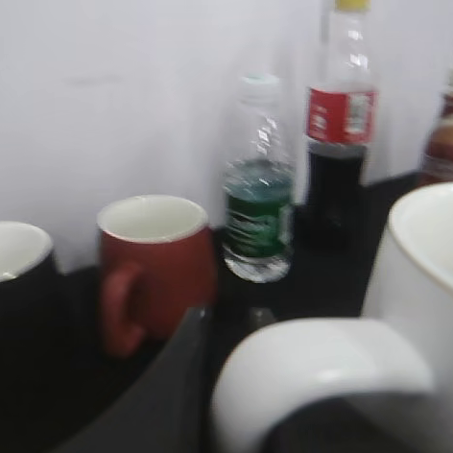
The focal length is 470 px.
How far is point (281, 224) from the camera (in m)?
0.390
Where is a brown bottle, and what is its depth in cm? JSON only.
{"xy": [451, 155], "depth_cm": 47.7}
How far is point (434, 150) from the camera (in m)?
0.487
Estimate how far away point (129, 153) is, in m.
0.425
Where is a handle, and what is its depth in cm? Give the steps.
Location: (123, 333)
Endpoints: (120, 265), (124, 357)
Span in pixels = √((124 − 120)² + (357 − 265)²) = 92 px
Real span ≈ 5.8 cm
Depth = focal length × real span / span in pixels = 470 × 5.8 / 92 = 29.6 cm
